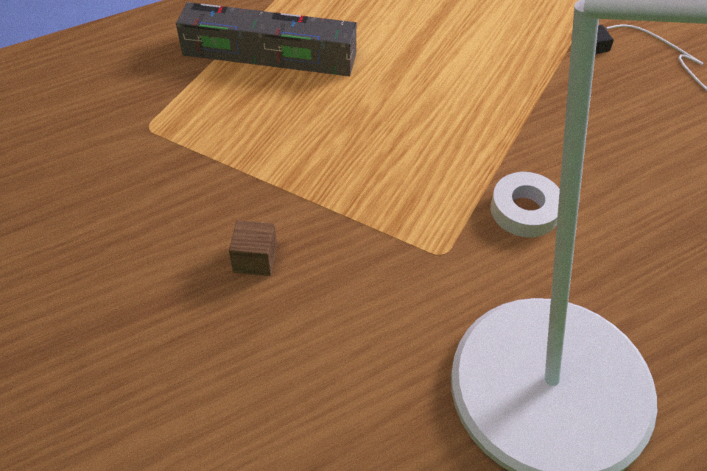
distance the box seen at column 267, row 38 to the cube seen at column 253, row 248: 0.28 m.
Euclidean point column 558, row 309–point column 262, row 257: 0.26 m.
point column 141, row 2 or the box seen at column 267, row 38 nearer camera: The box seen at column 267, row 38.
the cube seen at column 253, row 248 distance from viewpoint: 0.67 m.
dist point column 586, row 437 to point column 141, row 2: 1.79 m.
